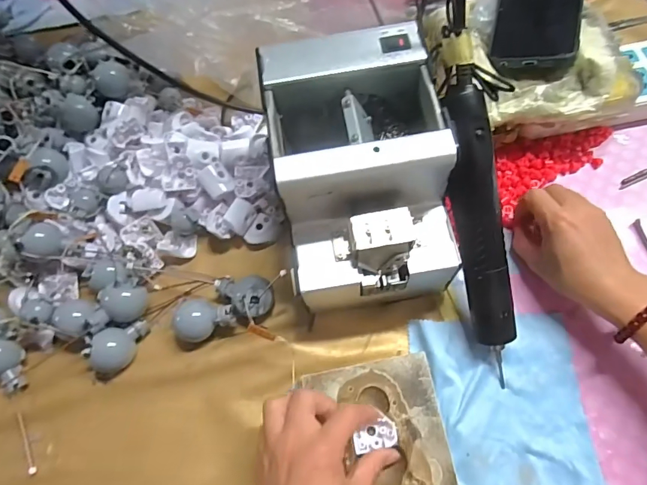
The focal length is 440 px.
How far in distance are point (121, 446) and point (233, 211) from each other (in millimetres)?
223

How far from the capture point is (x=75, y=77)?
0.49 m

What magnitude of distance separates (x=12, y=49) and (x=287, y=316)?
0.46m

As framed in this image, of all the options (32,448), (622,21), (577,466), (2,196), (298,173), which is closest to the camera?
(298,173)

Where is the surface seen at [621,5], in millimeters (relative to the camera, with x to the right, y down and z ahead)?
(378, -301, 541)

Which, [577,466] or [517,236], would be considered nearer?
[577,466]

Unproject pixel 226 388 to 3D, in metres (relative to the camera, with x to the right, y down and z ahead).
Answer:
(-0.082, 0.124, 0.376)

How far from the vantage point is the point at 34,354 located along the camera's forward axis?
41.1cm

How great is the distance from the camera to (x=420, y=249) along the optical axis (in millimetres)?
335

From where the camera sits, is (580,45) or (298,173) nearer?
(298,173)

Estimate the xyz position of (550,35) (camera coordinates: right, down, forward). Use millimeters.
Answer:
(214, -195, 403)

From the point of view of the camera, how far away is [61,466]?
376mm

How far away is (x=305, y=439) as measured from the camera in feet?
0.96

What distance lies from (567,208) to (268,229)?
0.872 ft

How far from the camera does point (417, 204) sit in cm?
34.3

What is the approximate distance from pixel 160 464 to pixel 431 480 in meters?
0.22

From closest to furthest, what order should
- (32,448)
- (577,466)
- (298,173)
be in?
(298,173), (577,466), (32,448)

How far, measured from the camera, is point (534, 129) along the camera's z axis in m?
0.44

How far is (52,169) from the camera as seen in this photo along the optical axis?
430mm

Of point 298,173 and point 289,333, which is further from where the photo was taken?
point 289,333

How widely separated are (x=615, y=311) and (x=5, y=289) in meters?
0.54

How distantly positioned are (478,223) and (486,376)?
135mm

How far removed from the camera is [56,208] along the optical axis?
0.44m
